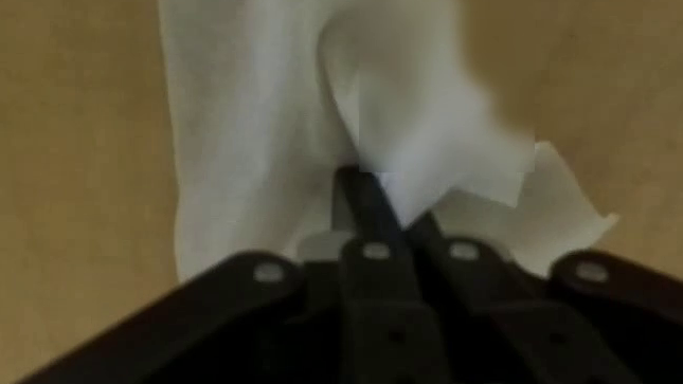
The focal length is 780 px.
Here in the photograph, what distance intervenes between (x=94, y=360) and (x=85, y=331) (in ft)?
0.382

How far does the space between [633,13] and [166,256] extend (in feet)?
0.385

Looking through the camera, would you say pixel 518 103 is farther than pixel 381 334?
Yes

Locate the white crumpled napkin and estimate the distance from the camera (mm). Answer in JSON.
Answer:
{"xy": [236, 83], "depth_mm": 162}

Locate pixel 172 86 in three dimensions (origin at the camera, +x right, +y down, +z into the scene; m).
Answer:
(-0.037, -0.023, 0.165)

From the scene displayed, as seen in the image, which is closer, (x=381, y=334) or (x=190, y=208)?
(x=381, y=334)

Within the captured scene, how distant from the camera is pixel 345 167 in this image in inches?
6.61

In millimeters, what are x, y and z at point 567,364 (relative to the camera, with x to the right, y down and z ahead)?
(26, 20, 97)

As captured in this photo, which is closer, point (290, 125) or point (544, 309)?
point (544, 309)

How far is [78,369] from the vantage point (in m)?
0.096

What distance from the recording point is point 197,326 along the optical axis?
106mm

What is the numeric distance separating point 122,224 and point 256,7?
0.067 m

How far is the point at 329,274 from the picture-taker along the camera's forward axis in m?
0.132

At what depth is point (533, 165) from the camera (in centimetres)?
16.9

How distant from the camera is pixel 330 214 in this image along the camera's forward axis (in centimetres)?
17.2

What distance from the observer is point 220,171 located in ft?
0.567

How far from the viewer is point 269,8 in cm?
15.4
